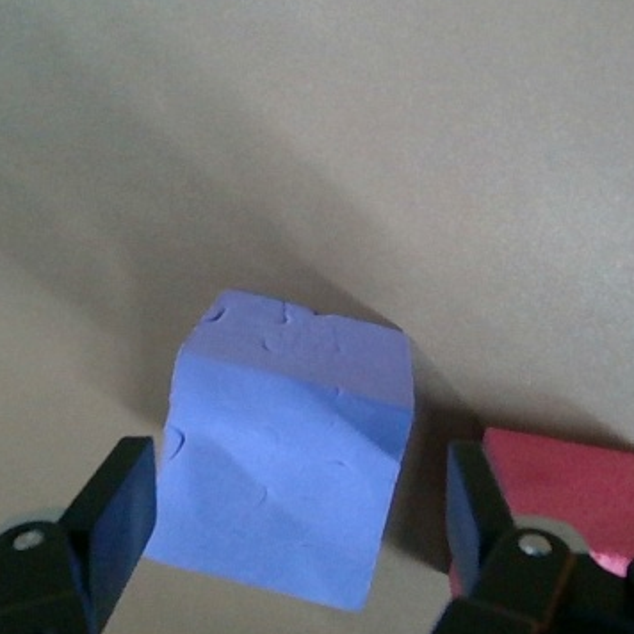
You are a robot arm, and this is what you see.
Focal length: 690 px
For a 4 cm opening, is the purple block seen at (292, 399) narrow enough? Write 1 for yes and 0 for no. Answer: 0
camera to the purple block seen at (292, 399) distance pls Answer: approx. 16.4 cm
